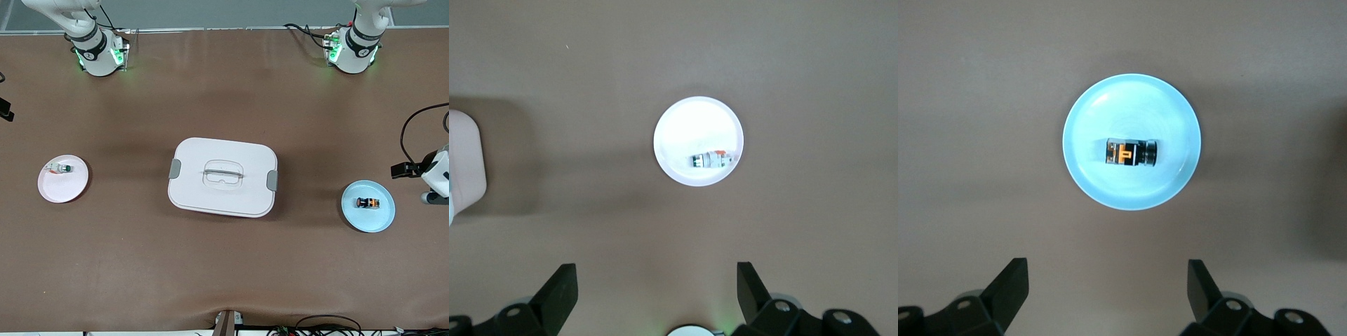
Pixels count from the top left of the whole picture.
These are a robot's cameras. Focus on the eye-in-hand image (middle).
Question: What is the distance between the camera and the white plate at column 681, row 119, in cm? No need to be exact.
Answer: 56cm

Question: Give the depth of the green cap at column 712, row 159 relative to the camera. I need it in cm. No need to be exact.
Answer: 54cm

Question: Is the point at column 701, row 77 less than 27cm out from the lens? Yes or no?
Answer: no

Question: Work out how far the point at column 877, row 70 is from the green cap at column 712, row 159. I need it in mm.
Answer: 381mm

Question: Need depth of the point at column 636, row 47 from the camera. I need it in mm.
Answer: 529mm

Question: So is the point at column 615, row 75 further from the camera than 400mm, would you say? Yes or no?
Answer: yes

